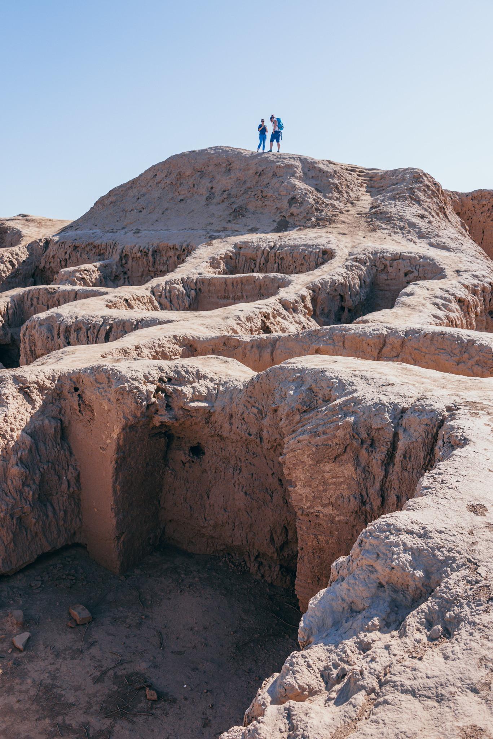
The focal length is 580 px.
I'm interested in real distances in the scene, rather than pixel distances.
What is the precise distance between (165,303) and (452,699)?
9999mm

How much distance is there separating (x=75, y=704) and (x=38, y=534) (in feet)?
5.22

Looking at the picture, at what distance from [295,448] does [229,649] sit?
1.80 metres

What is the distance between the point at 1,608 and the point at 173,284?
7.78 m

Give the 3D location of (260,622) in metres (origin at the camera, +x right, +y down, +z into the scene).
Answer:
(0.12, 2.19, 5.00)

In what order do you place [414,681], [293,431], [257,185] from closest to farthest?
[414,681] → [293,431] → [257,185]

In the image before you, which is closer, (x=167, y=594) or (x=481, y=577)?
(x=481, y=577)

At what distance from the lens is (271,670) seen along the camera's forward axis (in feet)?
14.9

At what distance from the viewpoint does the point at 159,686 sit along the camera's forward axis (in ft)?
14.1

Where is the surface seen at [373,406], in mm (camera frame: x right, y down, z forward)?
(907, 264, 4125)

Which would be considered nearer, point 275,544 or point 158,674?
point 158,674

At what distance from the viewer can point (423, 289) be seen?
9852 mm

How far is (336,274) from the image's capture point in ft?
35.7

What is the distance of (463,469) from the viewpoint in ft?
9.98

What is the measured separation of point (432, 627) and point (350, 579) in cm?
47

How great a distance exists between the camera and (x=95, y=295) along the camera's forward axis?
1186 cm

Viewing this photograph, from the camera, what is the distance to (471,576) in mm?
2307

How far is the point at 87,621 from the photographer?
15.7 feet

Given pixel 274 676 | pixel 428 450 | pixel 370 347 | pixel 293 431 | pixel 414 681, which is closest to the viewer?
pixel 414 681

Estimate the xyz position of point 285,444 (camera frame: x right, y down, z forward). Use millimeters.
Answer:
(305, 578, 4477)

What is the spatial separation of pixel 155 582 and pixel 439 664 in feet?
12.5

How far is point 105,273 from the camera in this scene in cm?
1472

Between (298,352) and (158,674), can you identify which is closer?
(158,674)
